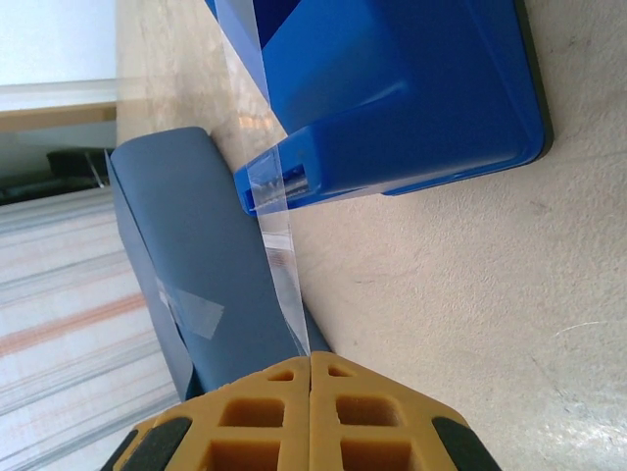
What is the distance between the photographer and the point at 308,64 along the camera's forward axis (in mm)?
95

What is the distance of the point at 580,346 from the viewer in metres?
0.108

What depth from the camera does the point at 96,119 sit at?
0.702 meters

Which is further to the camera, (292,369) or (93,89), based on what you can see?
(93,89)

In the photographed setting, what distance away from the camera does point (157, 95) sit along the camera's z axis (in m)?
0.404

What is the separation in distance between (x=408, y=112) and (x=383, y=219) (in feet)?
0.285

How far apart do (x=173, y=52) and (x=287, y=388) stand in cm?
32.9

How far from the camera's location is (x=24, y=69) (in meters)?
0.525

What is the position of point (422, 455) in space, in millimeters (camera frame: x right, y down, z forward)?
(16, 32, 55)

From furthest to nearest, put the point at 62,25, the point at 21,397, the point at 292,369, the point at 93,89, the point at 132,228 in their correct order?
the point at 21,397, the point at 93,89, the point at 62,25, the point at 132,228, the point at 292,369

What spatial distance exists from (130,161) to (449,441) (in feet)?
0.854

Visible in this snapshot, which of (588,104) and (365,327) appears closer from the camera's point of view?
(588,104)

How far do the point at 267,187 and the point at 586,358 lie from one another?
0.329ft

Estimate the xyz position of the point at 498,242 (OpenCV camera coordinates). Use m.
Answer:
(0.059, 0.003, 0.121)

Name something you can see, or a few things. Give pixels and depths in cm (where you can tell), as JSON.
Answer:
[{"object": "thin clear tape strip", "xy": [282, 285]}, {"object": "glossy hard-plastic tape dispenser", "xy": [411, 98], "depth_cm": 7.9}, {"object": "paper", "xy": [196, 255], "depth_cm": 23.2}]

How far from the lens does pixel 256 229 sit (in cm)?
25.4

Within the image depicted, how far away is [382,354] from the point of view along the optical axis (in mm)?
190

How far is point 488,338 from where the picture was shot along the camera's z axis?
0.134 meters
